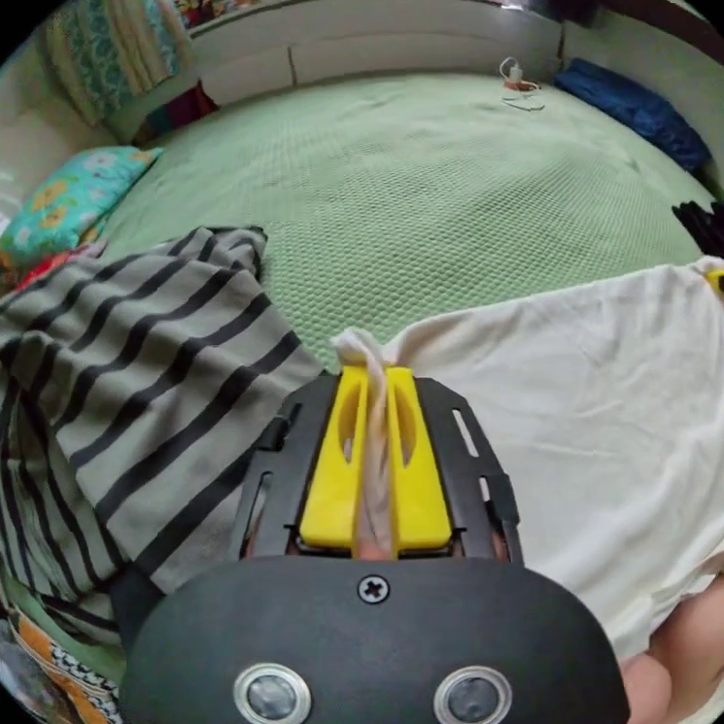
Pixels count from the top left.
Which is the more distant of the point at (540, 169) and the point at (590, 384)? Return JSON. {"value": "point at (540, 169)"}
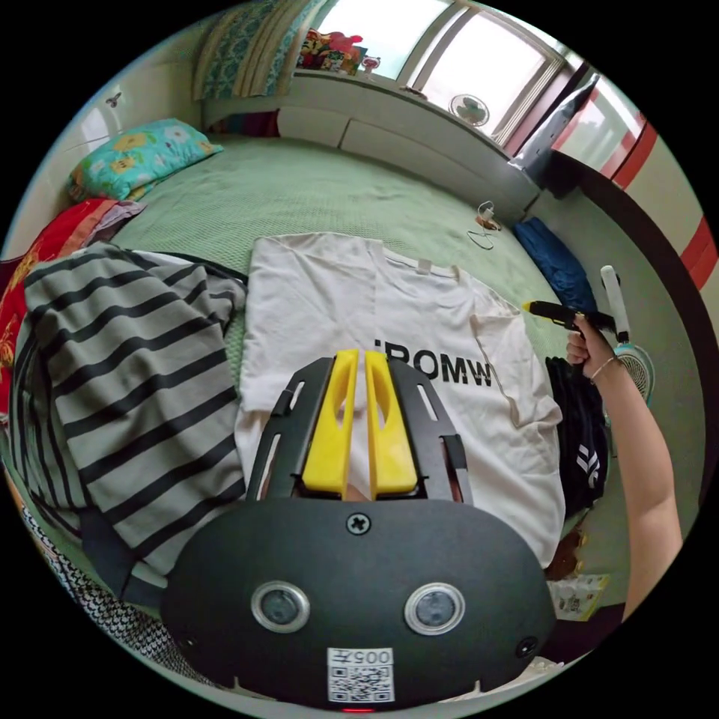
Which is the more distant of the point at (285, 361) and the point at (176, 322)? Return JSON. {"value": "point at (285, 361)"}
